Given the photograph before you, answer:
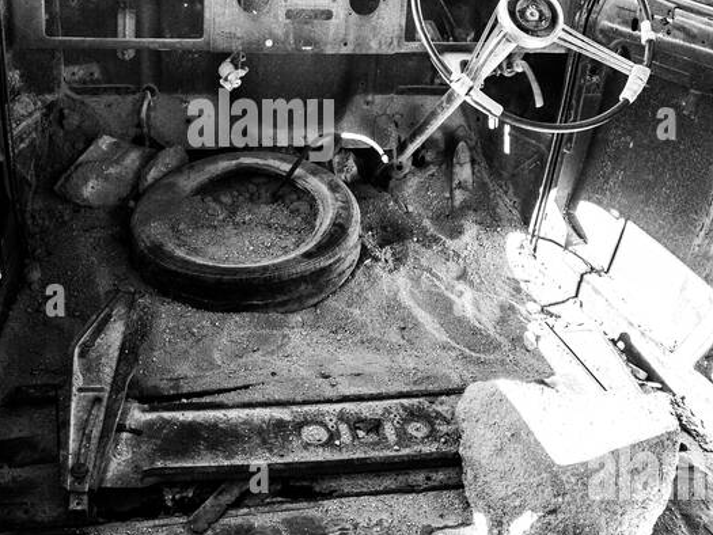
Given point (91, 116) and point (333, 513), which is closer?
point (333, 513)

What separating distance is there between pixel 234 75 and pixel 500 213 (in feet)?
4.42

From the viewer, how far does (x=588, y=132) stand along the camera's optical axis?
11.9ft

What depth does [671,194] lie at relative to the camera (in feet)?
10.4

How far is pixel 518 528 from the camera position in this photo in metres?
2.30

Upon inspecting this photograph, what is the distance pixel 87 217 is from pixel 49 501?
1569mm

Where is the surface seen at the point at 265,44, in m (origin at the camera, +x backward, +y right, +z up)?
(-3.73, -0.41, 0.99)

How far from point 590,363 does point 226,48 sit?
6.46ft

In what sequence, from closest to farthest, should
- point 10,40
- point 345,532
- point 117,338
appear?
point 345,532 < point 117,338 < point 10,40

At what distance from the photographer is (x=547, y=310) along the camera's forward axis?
3.47 m

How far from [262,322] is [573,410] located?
1.22 metres

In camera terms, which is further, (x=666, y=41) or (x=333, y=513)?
(x=666, y=41)

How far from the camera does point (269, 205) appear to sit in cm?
362

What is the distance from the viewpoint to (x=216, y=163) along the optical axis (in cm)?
368

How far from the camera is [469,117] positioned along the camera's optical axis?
417cm

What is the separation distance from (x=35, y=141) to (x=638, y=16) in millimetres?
2502

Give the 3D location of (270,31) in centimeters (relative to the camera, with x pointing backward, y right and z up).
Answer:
(-371, -38, 104)

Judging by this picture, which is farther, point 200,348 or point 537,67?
point 537,67

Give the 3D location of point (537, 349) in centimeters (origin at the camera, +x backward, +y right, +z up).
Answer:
(-322, 63, -28)

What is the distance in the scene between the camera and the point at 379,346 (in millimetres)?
3177

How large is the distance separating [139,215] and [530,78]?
1.67m

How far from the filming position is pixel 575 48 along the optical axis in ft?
9.78

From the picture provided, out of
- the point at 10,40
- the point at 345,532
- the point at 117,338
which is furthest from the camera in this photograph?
the point at 10,40
